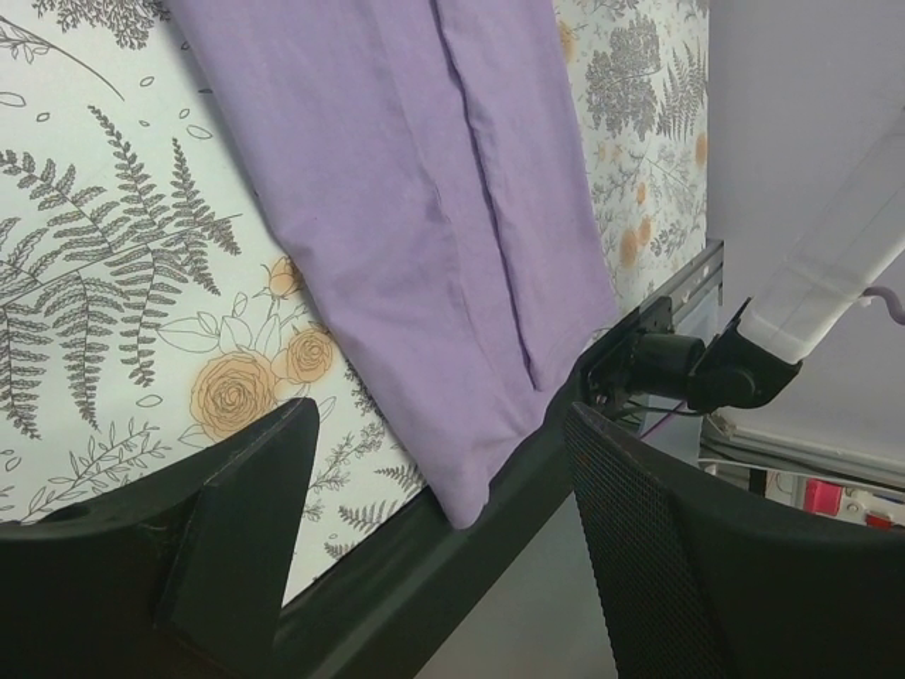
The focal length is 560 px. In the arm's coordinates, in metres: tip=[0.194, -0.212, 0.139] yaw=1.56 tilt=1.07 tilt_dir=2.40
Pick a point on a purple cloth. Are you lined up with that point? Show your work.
Purple cloth: at (406, 130)
Spot straight below the gripper: (205, 356)
Offset right in the image ~ 0.112 m
Offset up in the image ~ 0.105 m
Image right, in the arm's axes = (cos(yaw), sin(yaw)) = (cos(1.56), sin(1.56)) = (0.011, 1.000)
Image up, in the arm's axes = (-sin(yaw), cos(yaw)) = (-1.000, 0.011)
Move = offset right * image right + offset up * image up = 0.112 * (0.011, 1.000) + 0.105 * (-1.000, 0.011) = (-0.104, 0.113) m
New position = tip + move = (0.194, -0.212) + (-0.104, 0.113) = (0.090, -0.099) m
Length of the move = sqrt((-0.104)**2 + 0.113**2) = 0.154 m
Lined up (within 0.02 m)? 0.154 >= 0.02, so no
